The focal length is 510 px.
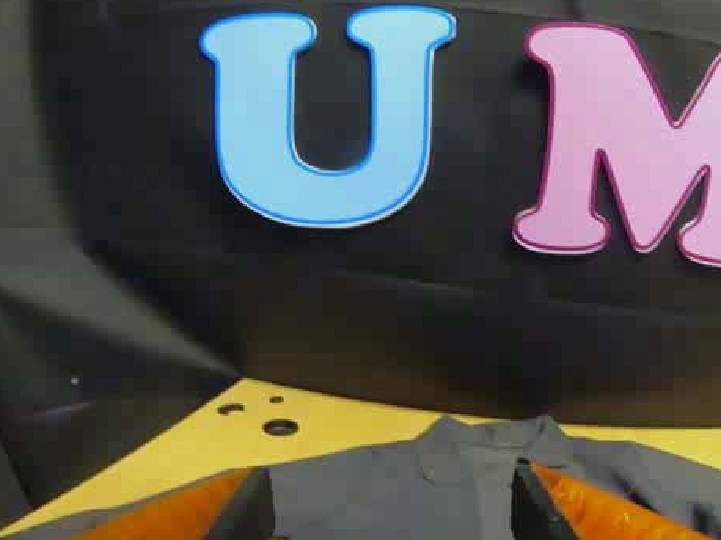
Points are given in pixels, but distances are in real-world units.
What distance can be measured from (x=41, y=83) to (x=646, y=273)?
3.292 ft

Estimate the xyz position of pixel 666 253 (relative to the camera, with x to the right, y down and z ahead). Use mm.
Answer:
(370, -20, 528)

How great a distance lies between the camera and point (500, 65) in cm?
52.7

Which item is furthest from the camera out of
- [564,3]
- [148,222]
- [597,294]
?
[148,222]

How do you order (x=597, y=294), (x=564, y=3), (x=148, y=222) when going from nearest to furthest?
(x=564, y=3)
(x=597, y=294)
(x=148, y=222)

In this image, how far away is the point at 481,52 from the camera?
529 mm

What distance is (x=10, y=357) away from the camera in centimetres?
69.5

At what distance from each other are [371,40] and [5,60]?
0.675 meters

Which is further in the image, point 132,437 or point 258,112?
point 132,437

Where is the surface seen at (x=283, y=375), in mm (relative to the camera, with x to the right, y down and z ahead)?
(-124, 192, 780)

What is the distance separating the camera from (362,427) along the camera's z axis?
0.739 metres

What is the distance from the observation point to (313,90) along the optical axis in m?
0.597

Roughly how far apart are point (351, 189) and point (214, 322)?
1.108 ft

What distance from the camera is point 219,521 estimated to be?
124mm

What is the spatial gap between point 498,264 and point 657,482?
1.223 feet

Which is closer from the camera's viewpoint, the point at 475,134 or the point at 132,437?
the point at 475,134

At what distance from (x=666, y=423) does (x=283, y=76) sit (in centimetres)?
77.3

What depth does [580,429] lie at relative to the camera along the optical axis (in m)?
0.667

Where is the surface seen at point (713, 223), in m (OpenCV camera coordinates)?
(0.418, -0.059, 0.489)

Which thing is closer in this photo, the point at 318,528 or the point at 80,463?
the point at 318,528

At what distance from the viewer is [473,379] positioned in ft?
2.235

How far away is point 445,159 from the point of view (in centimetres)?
58.3

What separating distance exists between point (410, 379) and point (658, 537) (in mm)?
623
